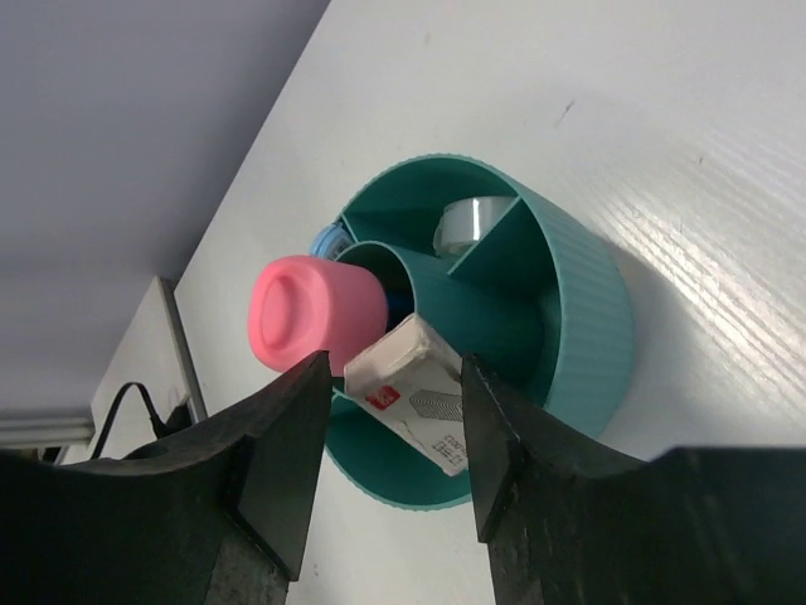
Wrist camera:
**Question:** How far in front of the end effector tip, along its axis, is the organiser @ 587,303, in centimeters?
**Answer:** around 2.8 cm

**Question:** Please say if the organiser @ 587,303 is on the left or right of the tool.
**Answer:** right

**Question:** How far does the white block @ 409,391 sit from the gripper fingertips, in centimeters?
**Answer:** around 1.0 cm

